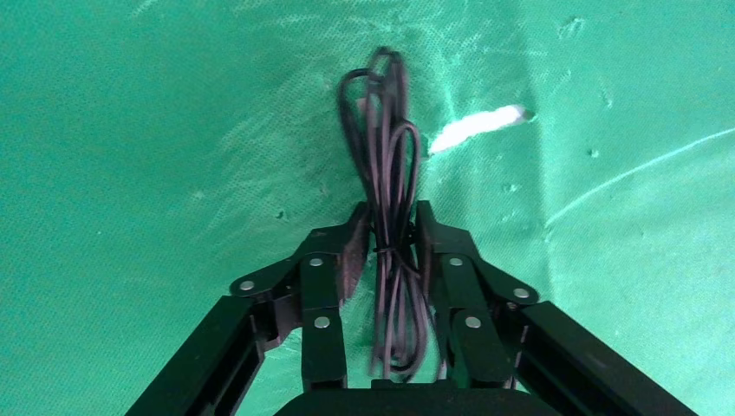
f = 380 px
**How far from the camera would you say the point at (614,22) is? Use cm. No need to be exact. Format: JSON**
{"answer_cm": 17}

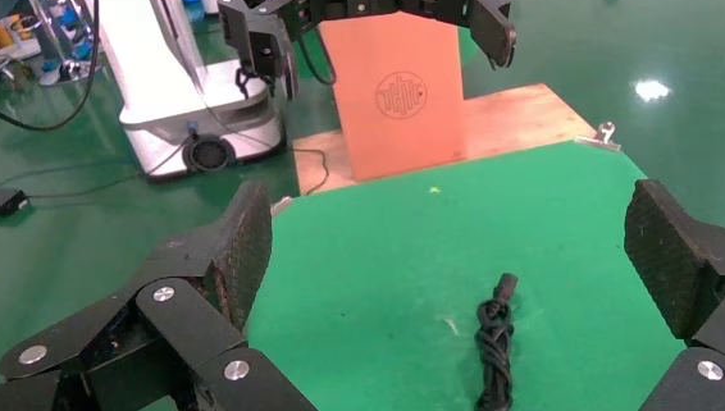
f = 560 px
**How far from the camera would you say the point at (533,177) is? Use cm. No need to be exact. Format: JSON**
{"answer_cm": 85}

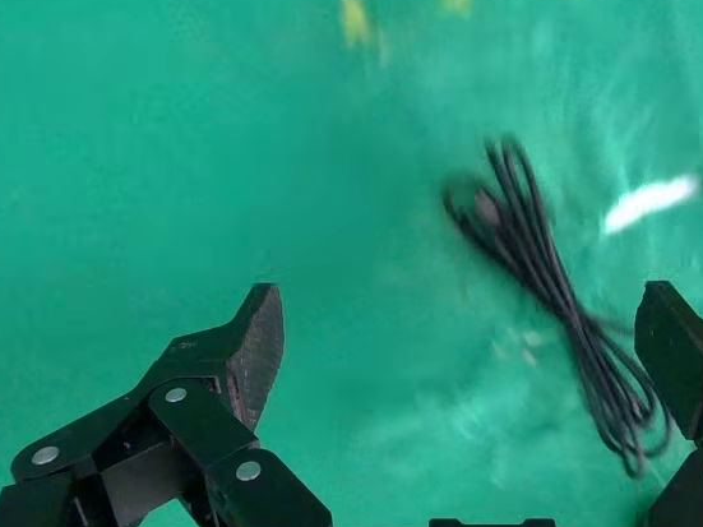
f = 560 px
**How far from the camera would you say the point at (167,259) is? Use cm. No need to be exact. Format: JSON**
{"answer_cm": 21}

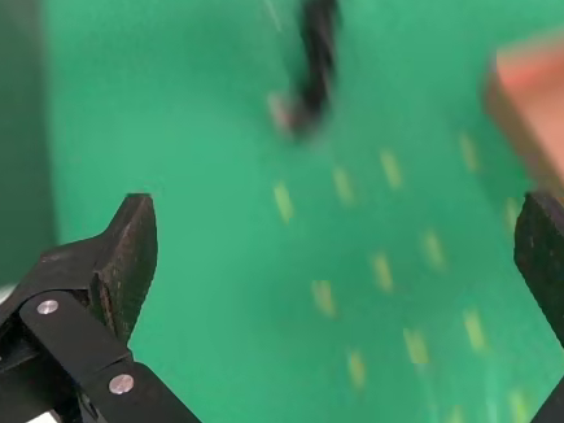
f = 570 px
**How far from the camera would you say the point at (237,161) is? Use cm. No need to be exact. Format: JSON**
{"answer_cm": 44}

